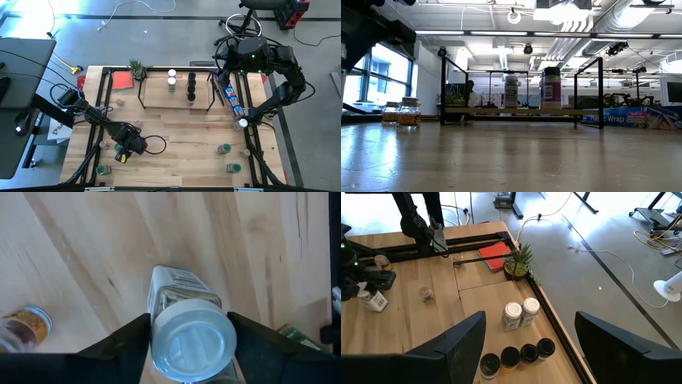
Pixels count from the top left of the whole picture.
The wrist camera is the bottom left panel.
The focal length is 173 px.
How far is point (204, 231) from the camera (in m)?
0.182
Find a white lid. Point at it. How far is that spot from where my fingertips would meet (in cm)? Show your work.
Where the fingertips would meet: at (187, 319), depth: about 11.0 cm
White lid: at (193, 341), depth: about 8.7 cm
Forward = object depth - fingertip depth = 8.7 - 11.0 = -2.3 cm
Right of the fingertips: about 0.1 cm
Down from the fingertips: about 0.7 cm
Distance = sqrt(forward^2 + right^2 + down^2) = sqrt((-2.3)^2 + 0.1^2 + 0.7^2) = 2.4 cm
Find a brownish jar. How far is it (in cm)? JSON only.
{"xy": [24, 327], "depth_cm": 16.4}
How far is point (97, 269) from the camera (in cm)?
17.8
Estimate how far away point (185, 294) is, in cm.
10.7
